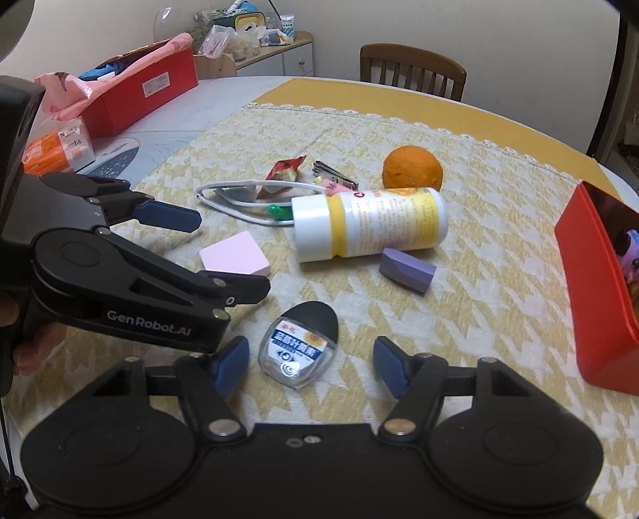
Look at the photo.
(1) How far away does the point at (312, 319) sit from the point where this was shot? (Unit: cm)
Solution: 17.0 centimetres
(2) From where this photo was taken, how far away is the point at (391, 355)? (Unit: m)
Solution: 0.114 metres
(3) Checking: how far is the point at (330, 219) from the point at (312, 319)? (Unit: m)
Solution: 0.063 metres
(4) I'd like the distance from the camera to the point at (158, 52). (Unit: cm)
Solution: 41.3 centimetres
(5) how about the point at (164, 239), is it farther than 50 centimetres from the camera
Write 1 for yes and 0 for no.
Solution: 0
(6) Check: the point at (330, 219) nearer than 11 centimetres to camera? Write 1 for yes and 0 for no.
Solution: 0
